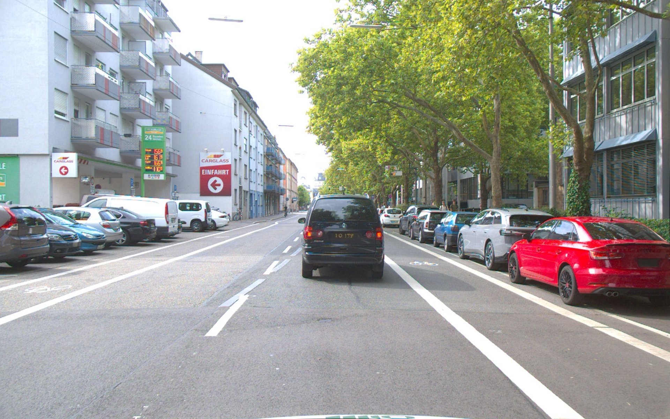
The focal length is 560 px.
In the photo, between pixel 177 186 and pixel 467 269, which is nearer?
pixel 467 269

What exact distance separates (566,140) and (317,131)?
29.2m

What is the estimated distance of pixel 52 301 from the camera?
9.19 meters

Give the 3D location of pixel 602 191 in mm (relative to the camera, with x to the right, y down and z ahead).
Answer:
(12521, -685, 26951)

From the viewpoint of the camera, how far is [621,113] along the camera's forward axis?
25226 millimetres

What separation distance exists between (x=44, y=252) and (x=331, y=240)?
7.98 metres

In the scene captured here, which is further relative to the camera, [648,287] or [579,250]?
[579,250]

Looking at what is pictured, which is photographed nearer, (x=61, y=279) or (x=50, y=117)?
(x=61, y=279)

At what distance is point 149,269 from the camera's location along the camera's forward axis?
45.5ft

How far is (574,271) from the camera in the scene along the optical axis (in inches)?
368

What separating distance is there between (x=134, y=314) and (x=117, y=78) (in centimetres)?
3451

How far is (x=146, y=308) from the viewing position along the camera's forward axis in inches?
326

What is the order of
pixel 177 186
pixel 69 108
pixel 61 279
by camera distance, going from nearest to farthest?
pixel 61 279, pixel 69 108, pixel 177 186

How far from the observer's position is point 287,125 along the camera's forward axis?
51048 millimetres

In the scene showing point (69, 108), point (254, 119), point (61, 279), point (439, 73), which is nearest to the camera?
point (61, 279)

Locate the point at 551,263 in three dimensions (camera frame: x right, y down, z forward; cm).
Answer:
(383, 99, 1021)

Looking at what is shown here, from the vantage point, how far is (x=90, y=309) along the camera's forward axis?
835 cm

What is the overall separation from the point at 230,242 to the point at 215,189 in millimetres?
31605

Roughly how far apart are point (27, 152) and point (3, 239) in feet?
58.3

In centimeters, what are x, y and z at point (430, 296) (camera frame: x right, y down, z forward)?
(154, 148, 968)

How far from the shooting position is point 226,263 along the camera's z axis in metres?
14.9

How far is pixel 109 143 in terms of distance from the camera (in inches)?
1295

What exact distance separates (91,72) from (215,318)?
2832 centimetres
